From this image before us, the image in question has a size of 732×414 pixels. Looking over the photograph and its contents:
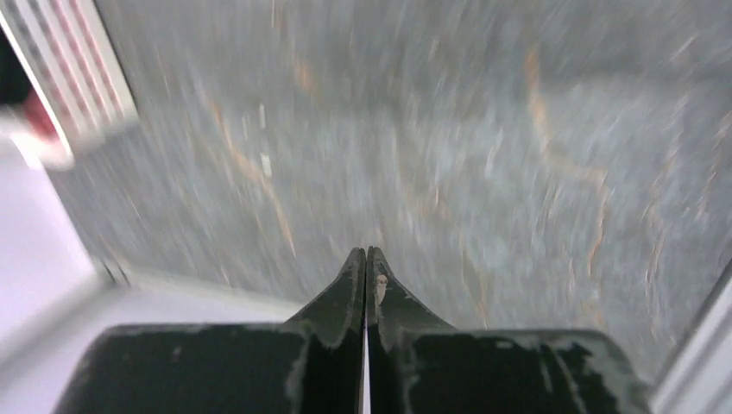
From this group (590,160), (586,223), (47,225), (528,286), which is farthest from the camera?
(47,225)

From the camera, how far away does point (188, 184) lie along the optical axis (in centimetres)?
40.2

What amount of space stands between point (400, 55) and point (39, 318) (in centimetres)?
58.7

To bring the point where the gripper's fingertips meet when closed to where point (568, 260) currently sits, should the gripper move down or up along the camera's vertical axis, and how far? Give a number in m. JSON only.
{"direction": "down", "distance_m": 0.025}

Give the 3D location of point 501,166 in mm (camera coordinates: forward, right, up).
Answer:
(290, 101, 32)

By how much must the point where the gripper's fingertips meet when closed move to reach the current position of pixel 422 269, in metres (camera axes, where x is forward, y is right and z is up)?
(0.214, 0.051, -0.041)

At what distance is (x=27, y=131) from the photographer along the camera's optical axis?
0.997ft

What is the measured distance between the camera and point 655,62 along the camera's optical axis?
22.8 cm

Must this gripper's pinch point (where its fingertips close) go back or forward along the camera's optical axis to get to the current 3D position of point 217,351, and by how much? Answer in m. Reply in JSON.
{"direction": "back", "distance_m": 0.116}

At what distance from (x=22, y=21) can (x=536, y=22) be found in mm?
357

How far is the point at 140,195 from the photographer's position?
434 mm

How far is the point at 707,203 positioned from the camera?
259mm

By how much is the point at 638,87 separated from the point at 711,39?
1.57 inches

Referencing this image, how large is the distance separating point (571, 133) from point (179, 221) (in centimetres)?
41.2

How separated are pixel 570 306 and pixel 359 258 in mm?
282

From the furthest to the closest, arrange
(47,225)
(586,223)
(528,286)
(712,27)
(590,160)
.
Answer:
(47,225)
(528,286)
(586,223)
(590,160)
(712,27)

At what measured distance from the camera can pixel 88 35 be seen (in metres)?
0.312

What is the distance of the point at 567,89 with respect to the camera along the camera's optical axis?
25.0 centimetres

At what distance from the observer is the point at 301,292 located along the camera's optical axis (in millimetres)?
435

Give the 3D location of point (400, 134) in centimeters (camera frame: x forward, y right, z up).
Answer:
(30.1, 2.3, 6.0)

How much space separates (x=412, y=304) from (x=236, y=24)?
292mm

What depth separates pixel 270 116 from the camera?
0.329 meters

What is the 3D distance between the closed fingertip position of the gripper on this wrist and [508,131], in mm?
179

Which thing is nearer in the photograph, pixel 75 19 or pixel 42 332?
pixel 75 19

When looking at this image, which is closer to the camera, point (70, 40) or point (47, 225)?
point (70, 40)

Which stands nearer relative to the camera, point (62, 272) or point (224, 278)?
point (224, 278)

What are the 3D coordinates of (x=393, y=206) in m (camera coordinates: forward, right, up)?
(0.338, 0.019, 0.001)
